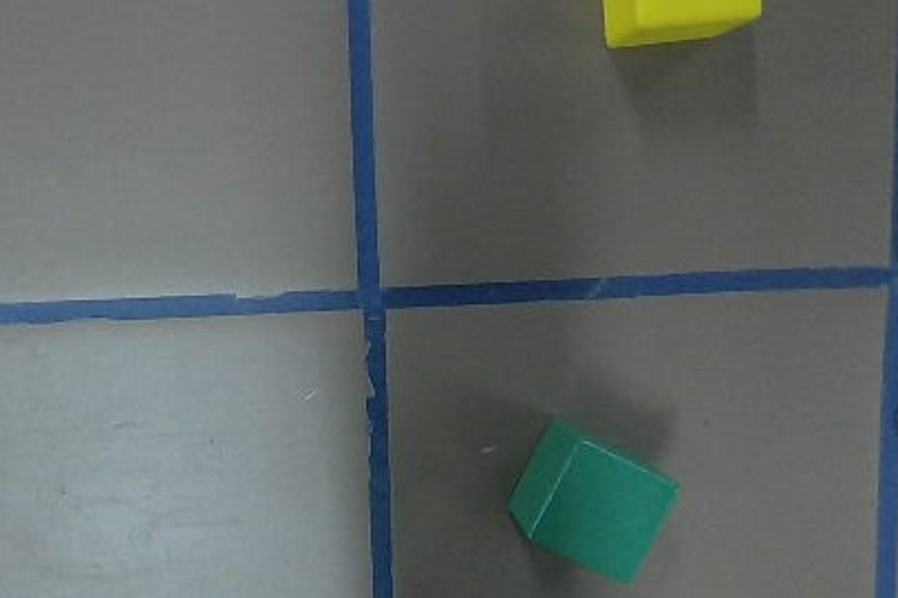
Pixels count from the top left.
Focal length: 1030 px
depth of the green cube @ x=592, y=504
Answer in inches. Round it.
17 inches
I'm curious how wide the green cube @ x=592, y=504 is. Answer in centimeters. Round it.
6 centimeters
